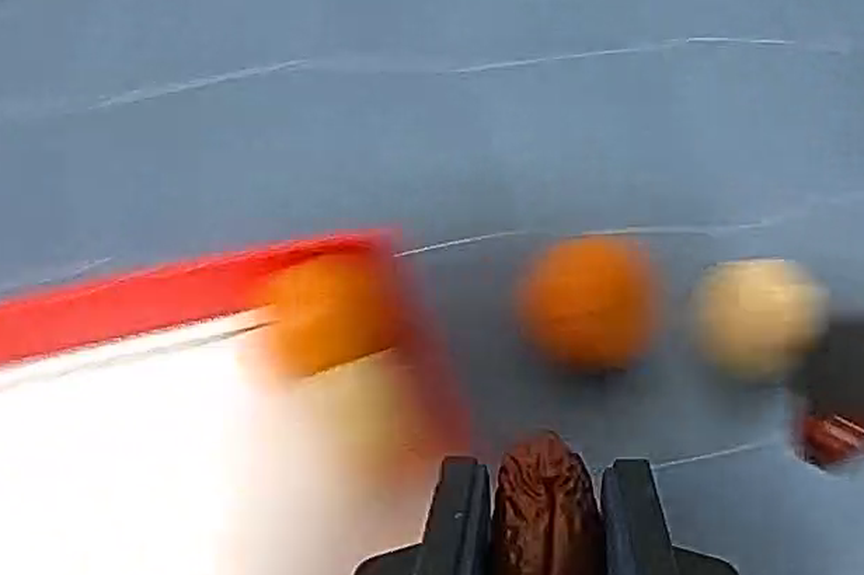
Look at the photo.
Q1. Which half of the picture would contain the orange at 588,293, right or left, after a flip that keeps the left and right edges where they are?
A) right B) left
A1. A

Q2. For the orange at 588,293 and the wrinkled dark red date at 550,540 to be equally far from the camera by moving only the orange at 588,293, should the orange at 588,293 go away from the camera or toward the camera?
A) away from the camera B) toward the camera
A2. B

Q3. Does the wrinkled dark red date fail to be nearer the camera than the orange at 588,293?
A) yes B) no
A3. B

